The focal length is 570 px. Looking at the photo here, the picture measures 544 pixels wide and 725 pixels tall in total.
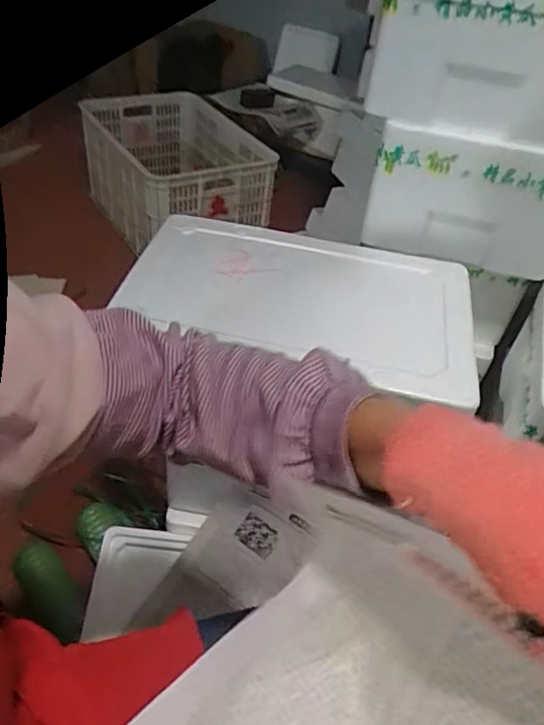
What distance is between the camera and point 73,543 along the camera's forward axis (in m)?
1.008

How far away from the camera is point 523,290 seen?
2.926 feet

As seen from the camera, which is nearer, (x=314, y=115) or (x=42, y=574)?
(x=42, y=574)

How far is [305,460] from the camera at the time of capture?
0.971 feet

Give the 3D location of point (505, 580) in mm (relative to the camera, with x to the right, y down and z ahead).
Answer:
(84, 78, 203)

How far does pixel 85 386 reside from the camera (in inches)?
11.95

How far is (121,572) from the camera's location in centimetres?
87.4

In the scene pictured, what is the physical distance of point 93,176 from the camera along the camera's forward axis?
1675 mm

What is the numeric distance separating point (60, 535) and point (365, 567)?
82.9 centimetres

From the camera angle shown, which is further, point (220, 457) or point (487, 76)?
point (487, 76)

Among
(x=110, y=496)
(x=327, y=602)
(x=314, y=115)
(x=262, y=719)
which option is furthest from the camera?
(x=314, y=115)

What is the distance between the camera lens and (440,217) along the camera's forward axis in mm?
785

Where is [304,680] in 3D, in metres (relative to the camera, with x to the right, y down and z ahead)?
(0.018, 0.170, 0.303)

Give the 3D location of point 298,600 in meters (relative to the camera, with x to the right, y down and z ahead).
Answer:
(0.016, 0.141, 0.335)

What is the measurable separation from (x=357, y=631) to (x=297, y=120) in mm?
1626

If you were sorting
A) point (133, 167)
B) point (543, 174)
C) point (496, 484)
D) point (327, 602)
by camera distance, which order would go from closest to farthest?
point (496, 484)
point (327, 602)
point (543, 174)
point (133, 167)

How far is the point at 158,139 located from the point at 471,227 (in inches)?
48.93

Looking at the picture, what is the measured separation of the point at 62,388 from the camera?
30.3 cm

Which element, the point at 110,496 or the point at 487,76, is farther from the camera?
the point at 110,496

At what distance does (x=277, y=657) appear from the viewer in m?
0.310

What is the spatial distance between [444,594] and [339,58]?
183.9cm

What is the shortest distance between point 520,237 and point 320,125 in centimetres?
99.7

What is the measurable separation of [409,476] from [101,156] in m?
1.549
